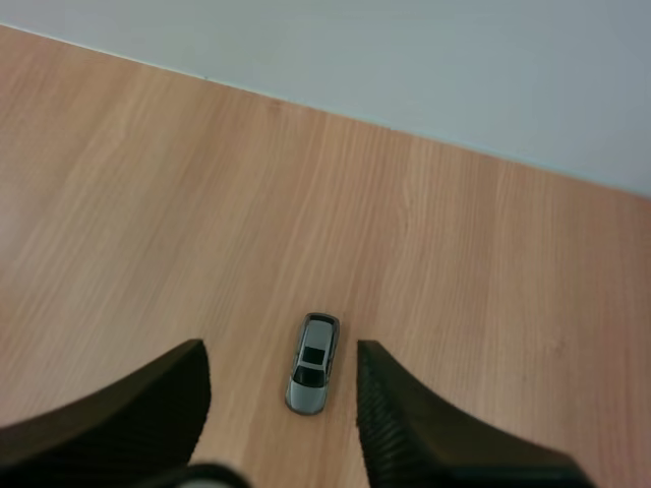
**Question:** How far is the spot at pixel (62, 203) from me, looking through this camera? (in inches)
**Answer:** About 12.2 inches.

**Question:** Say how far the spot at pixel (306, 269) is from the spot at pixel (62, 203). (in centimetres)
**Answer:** About 20.0 centimetres.

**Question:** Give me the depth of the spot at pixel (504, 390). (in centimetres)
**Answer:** About 27.9 centimetres.

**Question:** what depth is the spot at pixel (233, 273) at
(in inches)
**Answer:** About 11.7 inches.

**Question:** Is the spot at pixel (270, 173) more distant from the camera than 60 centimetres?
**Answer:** No.

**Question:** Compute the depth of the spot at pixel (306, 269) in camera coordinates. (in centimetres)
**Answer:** About 30.3 centimetres.

